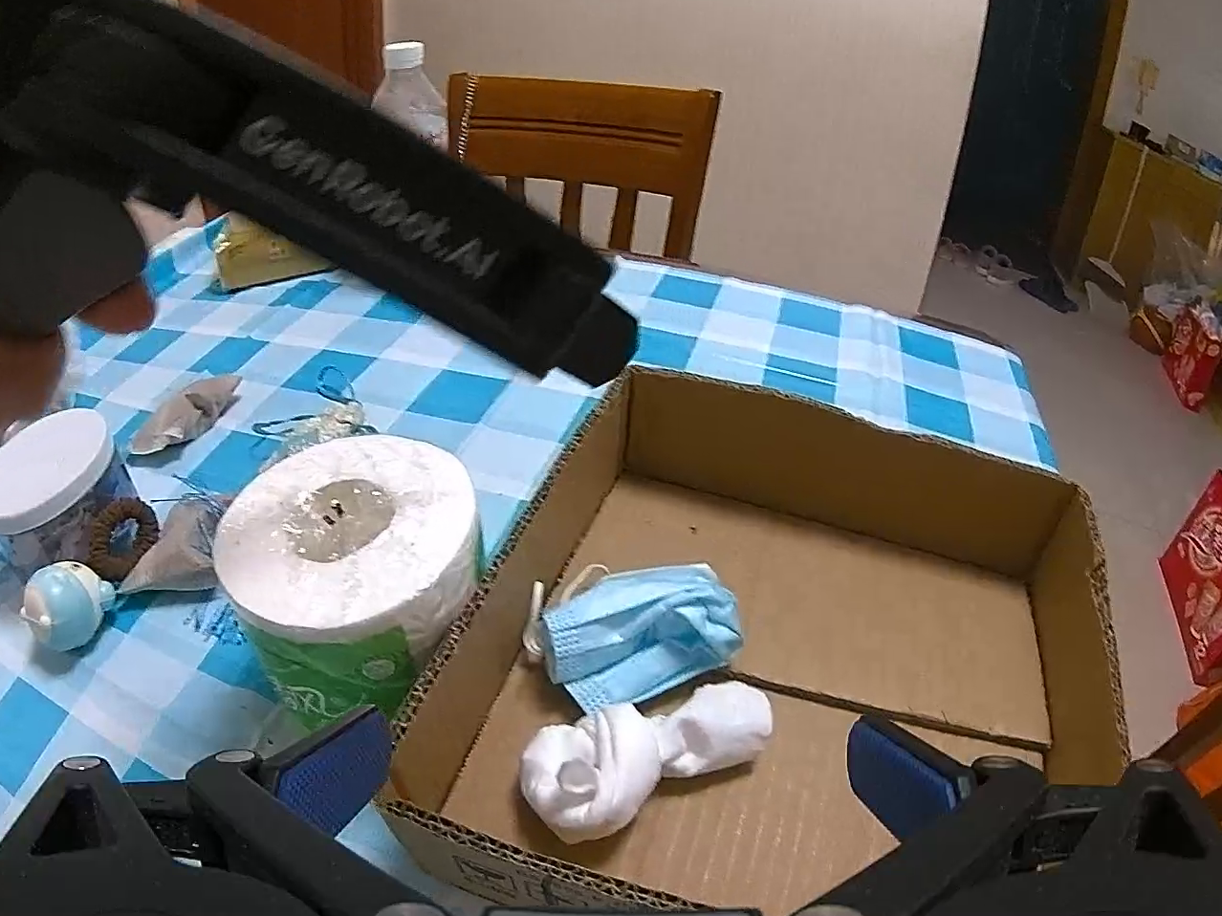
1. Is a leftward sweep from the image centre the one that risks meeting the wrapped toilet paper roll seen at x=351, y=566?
Yes.
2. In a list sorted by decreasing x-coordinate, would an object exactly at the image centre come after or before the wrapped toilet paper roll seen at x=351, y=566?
Before.
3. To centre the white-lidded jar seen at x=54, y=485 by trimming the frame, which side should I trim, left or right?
Right.
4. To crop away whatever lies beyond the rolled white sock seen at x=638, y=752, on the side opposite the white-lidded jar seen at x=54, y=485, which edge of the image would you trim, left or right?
Right.
